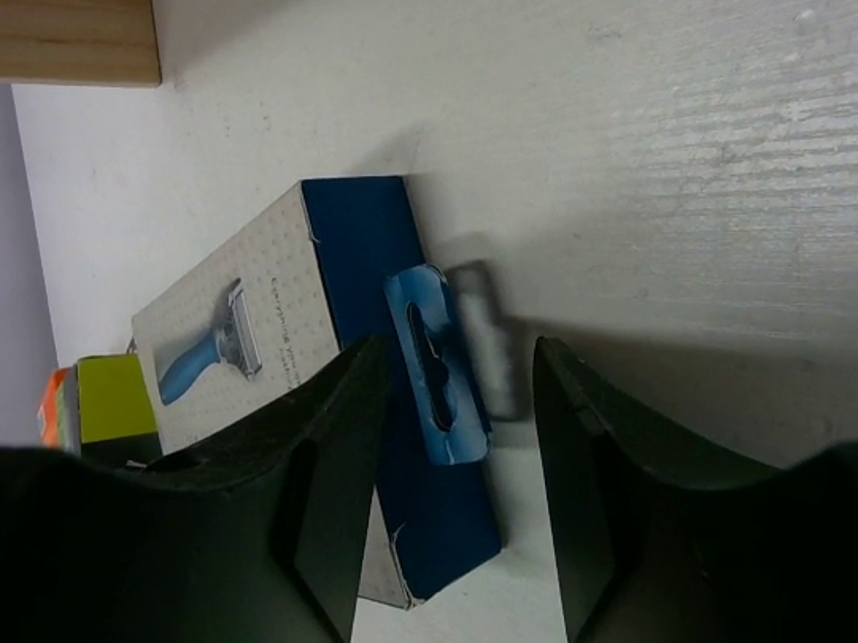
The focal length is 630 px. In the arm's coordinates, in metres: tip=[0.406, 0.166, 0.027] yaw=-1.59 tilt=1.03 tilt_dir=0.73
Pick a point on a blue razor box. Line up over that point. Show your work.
Blue razor box: at (437, 508)
Spot straight below the gripper: (510, 321)
Gap right in the image ≈ -0.006 m
Gap up in the image ≈ -0.048 m
Image right, in the arm's axes = (cos(yaw), sin(yaw)) = (cos(-1.59), sin(-1.59)) = (-0.019, -1.000)
Image up, in the arm's axes = (-sin(yaw), cos(yaw)) = (1.000, -0.019)
Move = gap right × image right + gap up × image up = -0.006 × (-0.019, -1.000) + (-0.048) × (1.000, -0.019) = (-0.048, 0.007) m
Target = tip + move = (0.406, 0.166) + (-0.048, 0.007) = (0.358, 0.173) m
Length of the move = √((-0.048)² + 0.007²) = 0.049 m
Lined up to begin with (within 0.02 m)? 0.049 ≥ 0.02, so no
